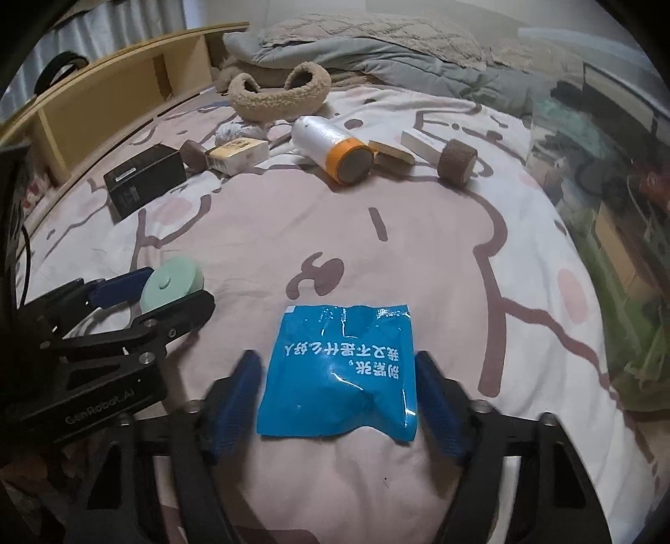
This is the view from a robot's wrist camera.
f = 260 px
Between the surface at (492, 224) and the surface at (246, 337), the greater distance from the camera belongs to the surface at (492, 224).
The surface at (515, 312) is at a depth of 12.7 centimeters.
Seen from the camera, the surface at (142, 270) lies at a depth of 14.8 centimeters.
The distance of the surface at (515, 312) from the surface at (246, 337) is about 15.3 centimeters.
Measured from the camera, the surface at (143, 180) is 21.4 centimeters away.
